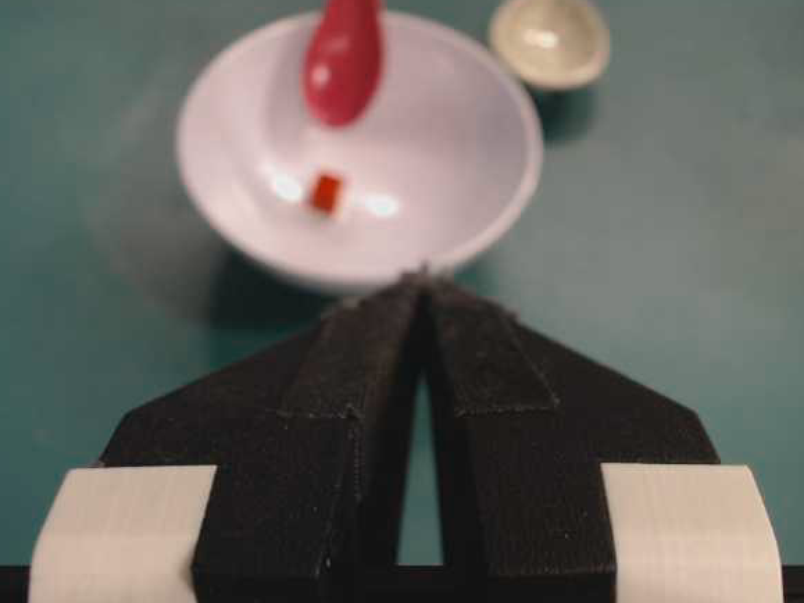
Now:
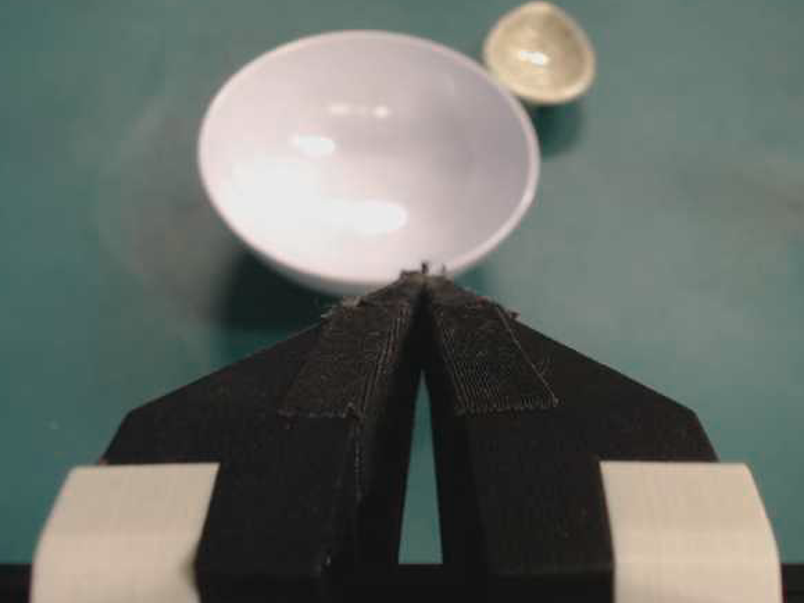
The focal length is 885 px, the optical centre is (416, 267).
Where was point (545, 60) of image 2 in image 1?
[554, 41]
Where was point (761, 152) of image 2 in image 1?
[784, 134]
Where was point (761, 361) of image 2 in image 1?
[783, 359]
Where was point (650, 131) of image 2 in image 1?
[665, 114]
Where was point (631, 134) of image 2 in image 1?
[645, 117]
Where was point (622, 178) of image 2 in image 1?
[635, 165]
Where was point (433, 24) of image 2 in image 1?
[437, 6]
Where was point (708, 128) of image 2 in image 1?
[728, 110]
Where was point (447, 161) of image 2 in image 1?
[446, 150]
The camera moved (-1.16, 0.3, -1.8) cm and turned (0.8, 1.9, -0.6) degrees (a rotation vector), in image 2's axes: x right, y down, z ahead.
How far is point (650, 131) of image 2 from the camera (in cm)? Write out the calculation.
In image 1: (665, 114)
Lens distortion: small
Corrected for the turn = (665, 114) rotated by (-0.8, -1.9, 0.6) degrees = (635, 130)
Parallax in x = 635 - 650 = -15 px
Pixels from centre = 635 - 416 = 219 px
Depth = (focal length · move right - pixels from centre · move ahead) / parallax = (885 · (-1.16) - 219 · (-1.8)) / (-15) = (-1026.6 - (-394.2)) / (-15) = -632.4 / (-15) = 42.2 cm
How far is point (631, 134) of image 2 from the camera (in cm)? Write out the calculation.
In image 1: (645, 117)
Lens distortion: small
Corrected for the turn = (645, 117) rotated by (-0.8, -1.9, 0.6) degrees = (615, 133)
Parallax in x = 615 - 631 = -16 px
Pixels from centre = 615 - 416 = 199 px
Depth = (focal length · move right - pixels from centre · move ahead) / parallax = (885 · (-1.16) - 199 · (-1.8)) / (-16) = (-1026.6 - (-358.2)) / (-16) = -668.4 / (-16) = 41.8 cm
